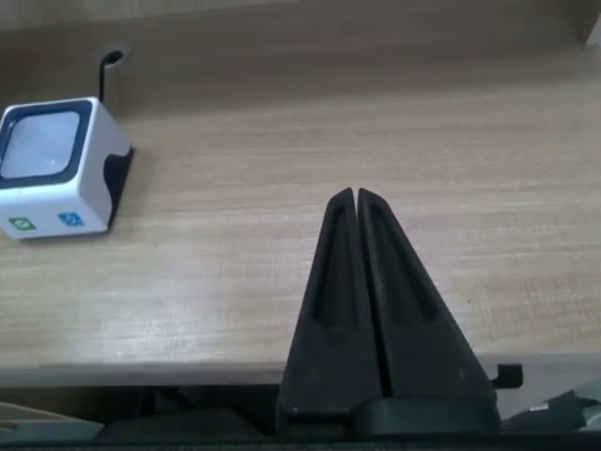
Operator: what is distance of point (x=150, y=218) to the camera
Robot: 387 millimetres, roughly.
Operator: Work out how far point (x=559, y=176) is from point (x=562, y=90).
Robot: It comes to 114 millimetres.
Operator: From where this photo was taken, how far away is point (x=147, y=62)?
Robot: The depth is 511 millimetres.
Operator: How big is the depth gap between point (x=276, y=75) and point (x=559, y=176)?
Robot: 113 millimetres behind.
